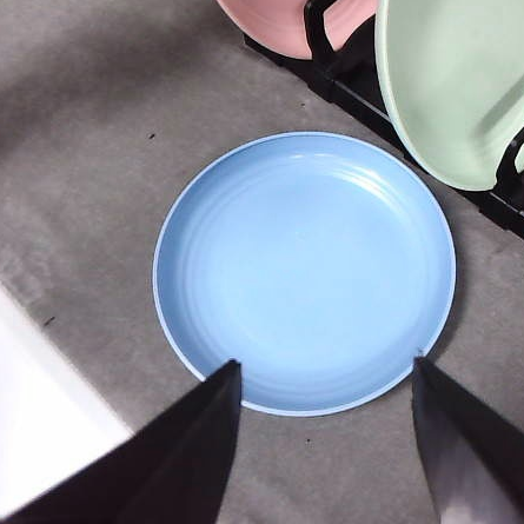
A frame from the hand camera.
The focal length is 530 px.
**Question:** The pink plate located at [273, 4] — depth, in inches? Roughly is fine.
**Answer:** Depth: 16 inches.

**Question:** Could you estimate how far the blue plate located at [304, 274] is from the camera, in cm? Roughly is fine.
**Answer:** I'd estimate 37 centimetres.

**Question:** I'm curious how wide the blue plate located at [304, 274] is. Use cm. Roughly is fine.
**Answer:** Somewhere near 20 centimetres.

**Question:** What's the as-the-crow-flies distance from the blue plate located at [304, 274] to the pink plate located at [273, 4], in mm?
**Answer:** My estimate is 208 millimetres.

